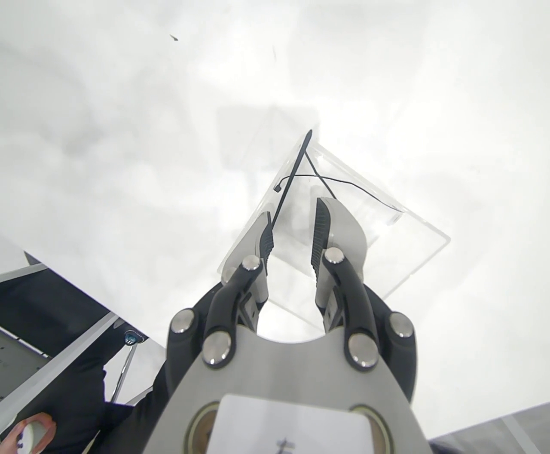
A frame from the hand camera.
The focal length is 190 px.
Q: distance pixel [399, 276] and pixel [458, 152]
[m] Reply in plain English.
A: It's about 0.098 m.
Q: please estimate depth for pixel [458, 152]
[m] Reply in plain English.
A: It's roughly 0.120 m from the lens.
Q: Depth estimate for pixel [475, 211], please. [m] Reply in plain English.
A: It's about 0.132 m away.
